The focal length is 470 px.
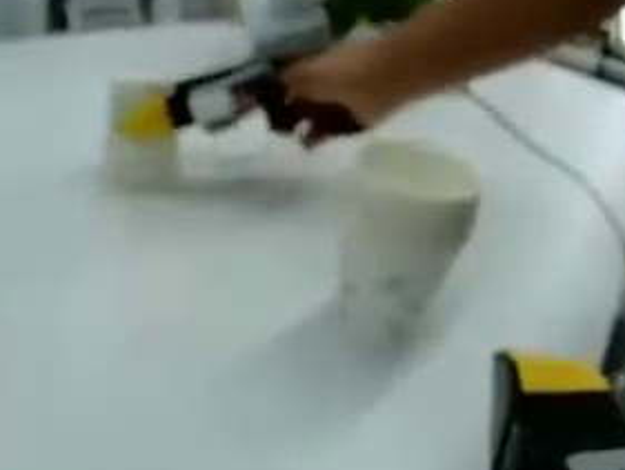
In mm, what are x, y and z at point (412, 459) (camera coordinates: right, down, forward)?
(54, 112, 216)

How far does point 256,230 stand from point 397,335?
0.490 feet

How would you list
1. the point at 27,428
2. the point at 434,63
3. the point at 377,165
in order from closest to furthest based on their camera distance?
the point at 27,428 → the point at 377,165 → the point at 434,63

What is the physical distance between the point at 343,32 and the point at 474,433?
72.2 cm

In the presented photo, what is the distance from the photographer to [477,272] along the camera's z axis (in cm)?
36.6

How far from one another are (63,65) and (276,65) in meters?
0.58

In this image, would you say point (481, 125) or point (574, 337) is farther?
point (481, 125)

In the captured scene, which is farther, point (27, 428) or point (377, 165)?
point (377, 165)

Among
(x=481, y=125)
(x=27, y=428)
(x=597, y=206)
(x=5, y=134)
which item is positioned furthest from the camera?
(x=481, y=125)

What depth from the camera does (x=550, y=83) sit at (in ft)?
4.20

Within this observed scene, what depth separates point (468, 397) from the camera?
0.26 m

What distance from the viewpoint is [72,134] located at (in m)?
0.47

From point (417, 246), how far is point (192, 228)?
19.3 centimetres

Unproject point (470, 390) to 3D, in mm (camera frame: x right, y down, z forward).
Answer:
(96, 93, 261)

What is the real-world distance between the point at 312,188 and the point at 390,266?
22.1 centimetres

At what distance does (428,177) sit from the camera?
0.826 ft

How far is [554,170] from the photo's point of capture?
0.60 m

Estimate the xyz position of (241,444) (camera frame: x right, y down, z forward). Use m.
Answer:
(-0.029, 0.100, 0.209)

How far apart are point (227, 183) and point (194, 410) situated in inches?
9.87

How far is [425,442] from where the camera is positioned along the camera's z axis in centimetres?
22.6

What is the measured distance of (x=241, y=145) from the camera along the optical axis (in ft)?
1.68

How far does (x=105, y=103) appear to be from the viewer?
0.57 meters

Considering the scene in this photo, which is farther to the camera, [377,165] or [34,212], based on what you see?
[34,212]
